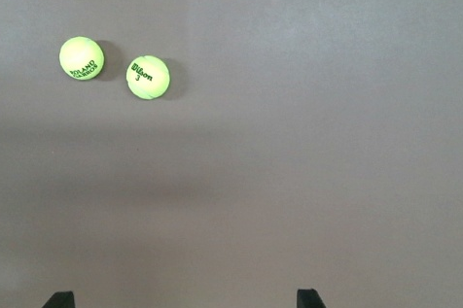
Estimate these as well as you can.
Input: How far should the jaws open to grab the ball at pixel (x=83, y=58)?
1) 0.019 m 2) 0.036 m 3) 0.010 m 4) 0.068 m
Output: 4) 0.068 m
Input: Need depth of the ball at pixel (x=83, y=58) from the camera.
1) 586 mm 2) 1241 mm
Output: 1) 586 mm
